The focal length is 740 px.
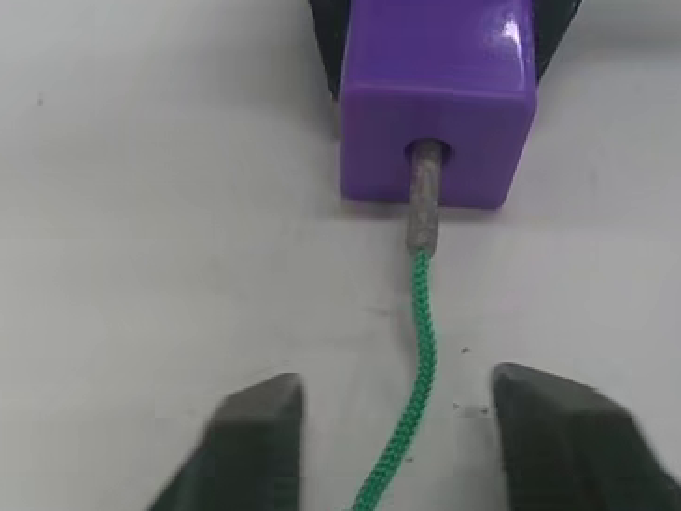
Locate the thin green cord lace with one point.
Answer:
(405, 424)

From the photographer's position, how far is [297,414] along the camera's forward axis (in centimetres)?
8.8

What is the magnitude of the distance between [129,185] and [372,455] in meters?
0.069

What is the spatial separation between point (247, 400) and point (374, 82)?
0.170 ft

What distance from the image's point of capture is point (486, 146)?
11.7 centimetres

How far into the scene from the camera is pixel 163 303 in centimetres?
12.1

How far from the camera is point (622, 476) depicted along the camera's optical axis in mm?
67

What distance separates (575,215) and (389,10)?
0.046 meters

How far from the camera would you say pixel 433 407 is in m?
0.106

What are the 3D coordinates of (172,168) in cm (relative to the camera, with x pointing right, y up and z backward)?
(-3.1, 1.6, -13.9)

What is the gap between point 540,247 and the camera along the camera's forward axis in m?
0.123

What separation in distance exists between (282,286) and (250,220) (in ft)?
0.050

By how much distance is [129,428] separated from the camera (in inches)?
4.25

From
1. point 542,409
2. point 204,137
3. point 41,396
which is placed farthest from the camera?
point 204,137

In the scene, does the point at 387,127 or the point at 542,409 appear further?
the point at 387,127

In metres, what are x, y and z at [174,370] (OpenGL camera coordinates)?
(-0.026, -0.018, -0.113)

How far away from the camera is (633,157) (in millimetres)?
135

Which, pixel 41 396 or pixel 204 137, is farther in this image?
pixel 204 137
